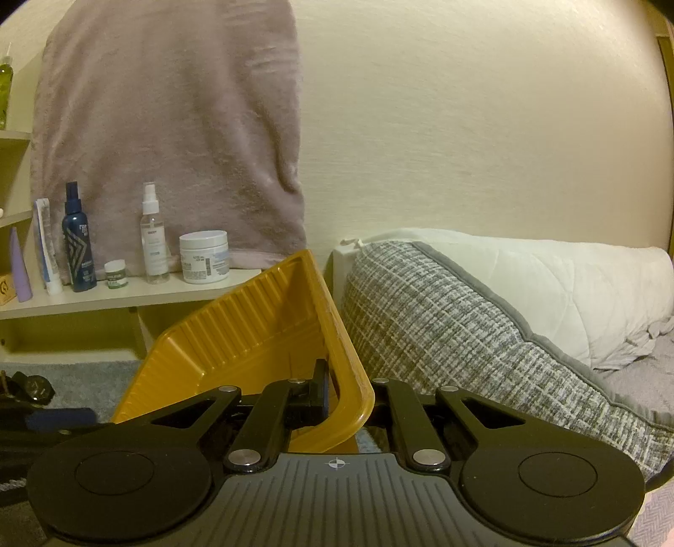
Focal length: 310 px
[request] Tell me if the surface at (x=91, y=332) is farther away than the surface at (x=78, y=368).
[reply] yes
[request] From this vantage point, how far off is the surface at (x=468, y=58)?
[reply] 17.5 inches
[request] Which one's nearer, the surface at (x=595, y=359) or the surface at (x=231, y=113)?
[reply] the surface at (x=231, y=113)
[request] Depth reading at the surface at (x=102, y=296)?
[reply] 12.6 inches
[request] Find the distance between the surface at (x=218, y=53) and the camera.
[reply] 12.3 inches
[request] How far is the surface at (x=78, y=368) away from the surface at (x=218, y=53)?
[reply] 18.4 inches
